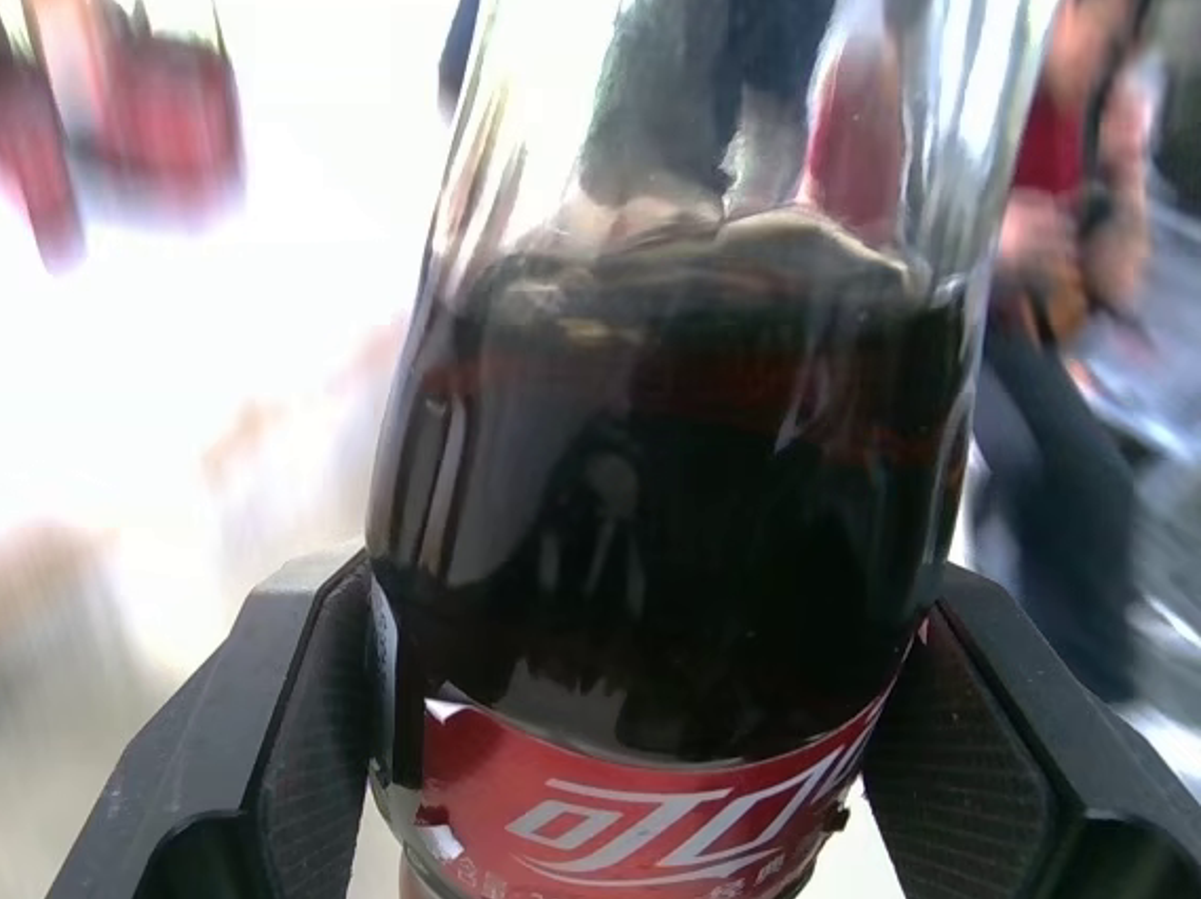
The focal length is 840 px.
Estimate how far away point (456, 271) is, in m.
0.066
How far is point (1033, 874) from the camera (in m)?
0.060
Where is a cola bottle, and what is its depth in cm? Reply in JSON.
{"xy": [602, 705], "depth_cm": 6.3}
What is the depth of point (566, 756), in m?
0.065
